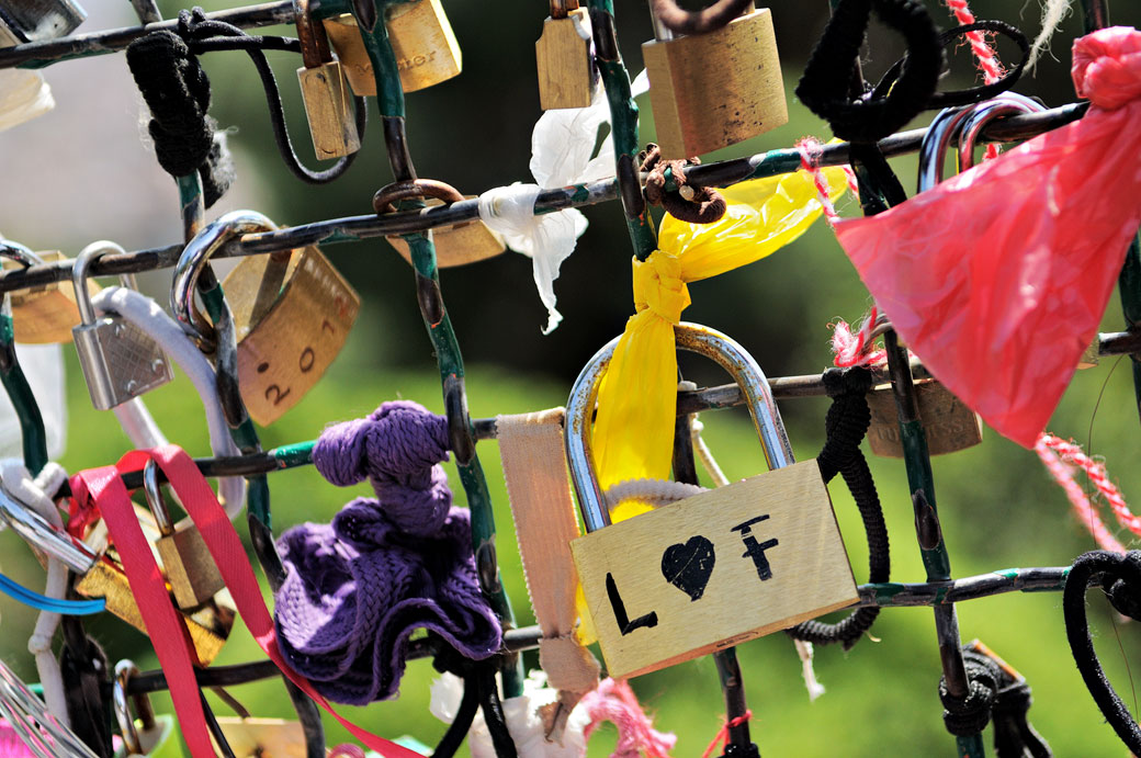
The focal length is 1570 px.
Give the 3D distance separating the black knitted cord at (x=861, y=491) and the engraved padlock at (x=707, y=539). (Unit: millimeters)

42 mm.

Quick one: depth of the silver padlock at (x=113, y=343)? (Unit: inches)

14.8 in.

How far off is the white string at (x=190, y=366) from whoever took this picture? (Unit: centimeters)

37.6 cm.

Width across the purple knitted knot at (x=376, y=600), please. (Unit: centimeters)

4.7 cm.

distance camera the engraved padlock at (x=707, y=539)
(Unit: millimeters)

316 mm.

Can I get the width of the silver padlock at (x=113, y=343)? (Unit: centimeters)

1.7 cm.

